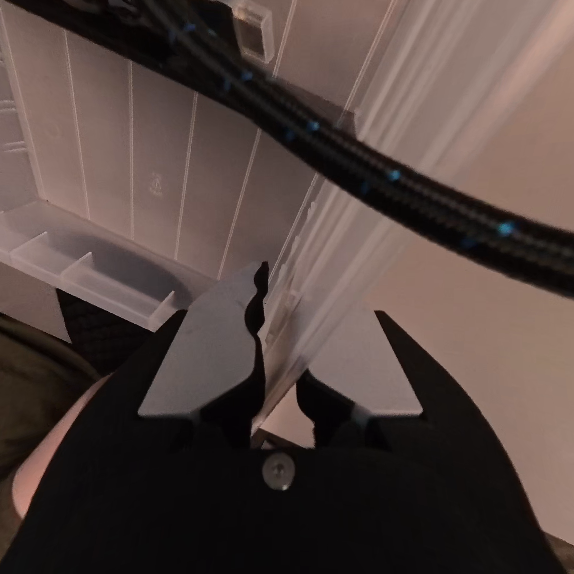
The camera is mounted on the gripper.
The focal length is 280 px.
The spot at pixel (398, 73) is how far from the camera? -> 10.0 centimetres.
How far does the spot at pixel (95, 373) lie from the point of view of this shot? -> Maybe 40.4 centimetres.
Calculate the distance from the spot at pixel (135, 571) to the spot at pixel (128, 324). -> I'd say 23.1 centimetres.
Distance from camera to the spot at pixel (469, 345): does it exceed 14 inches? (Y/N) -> N.
